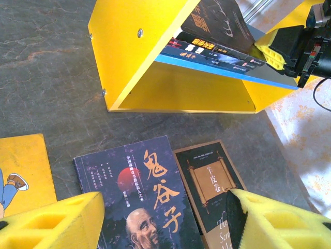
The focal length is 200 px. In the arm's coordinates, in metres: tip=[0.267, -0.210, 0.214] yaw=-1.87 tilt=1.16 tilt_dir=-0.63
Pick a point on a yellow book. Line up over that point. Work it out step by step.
Yellow book: pixel (24, 165)
Going straight down, the gripper lands at: (65, 237)
Gap right in the image ~ -0.064 m
Gap up in the image ~ 0.066 m
Image right, in the arm's axes = (cos(yaw), sin(yaw)) = (cos(-1.87), sin(-1.87)) = (-0.295, -0.956)
Image up, in the arm's axes = (-sin(yaw), cos(yaw)) = (0.956, -0.295)
Move = gap right * image right + gap up * image up = -0.064 * (-0.295, -0.956) + 0.066 * (0.956, -0.295) = (0.082, 0.042) m
Goal = tip + move = (0.267, -0.210) + (0.082, 0.042) = (0.349, -0.168) m
Length of the move = sqrt(0.082**2 + 0.042**2) = 0.092 m
Lined up before the move (within 0.02 m)? 0.092 >= 0.02, so no
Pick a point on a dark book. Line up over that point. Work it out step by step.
Dark book: pixel (139, 202)
Going straight down, the gripper lands at: (65, 237)
Gap right in the image ~ 0.084 m
Gap up in the image ~ 0.047 m
Image right, in the arm's axes = (cos(yaw), sin(yaw)) = (cos(-1.87), sin(-1.87)) = (-0.295, -0.956)
Image up, in the arm's axes = (-sin(yaw), cos(yaw)) = (0.956, -0.295)
Move = gap right * image right + gap up * image up = 0.084 * (-0.295, -0.956) + 0.047 * (0.956, -0.295) = (0.020, -0.094) m
Goal = tip + move = (0.267, -0.210) + (0.020, -0.094) = (0.287, -0.304) m
Length of the move = sqrt(0.020**2 + (-0.094)**2) = 0.096 m
Lined up before the move (within 0.02 m)? 0.096 >= 0.02, so no
